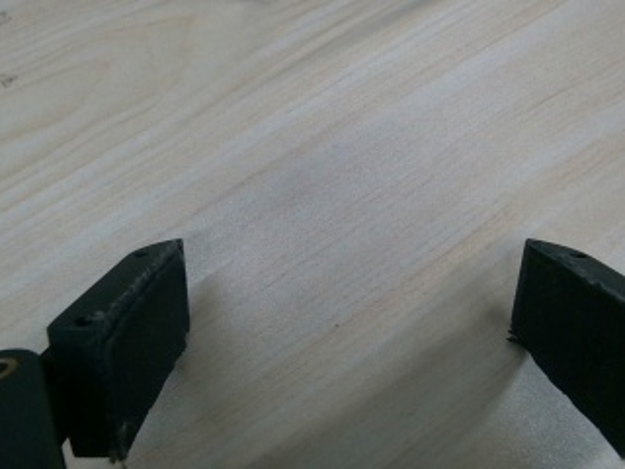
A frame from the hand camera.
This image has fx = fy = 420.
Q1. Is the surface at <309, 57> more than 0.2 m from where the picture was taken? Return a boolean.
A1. false

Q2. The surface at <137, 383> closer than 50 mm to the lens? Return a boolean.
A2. false

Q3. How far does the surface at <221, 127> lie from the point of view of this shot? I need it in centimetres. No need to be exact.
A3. 12 cm

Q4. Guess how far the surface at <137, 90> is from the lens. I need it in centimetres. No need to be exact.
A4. 13 cm

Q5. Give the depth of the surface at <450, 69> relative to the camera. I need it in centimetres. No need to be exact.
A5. 13 cm

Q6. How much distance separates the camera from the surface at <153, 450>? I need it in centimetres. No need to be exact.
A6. 10 cm

